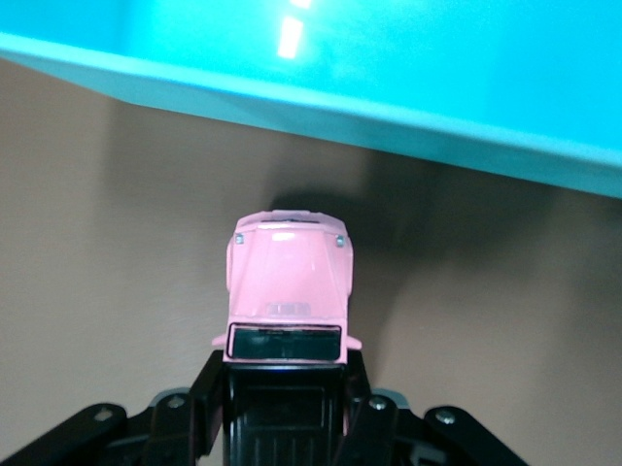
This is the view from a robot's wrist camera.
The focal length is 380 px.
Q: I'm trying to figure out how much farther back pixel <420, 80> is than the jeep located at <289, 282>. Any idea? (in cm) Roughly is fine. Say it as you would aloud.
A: Four centimetres.
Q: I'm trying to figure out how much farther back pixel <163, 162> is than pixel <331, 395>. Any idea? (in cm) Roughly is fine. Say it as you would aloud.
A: Six centimetres.
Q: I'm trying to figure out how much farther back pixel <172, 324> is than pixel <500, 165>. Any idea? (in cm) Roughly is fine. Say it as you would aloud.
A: Five centimetres.
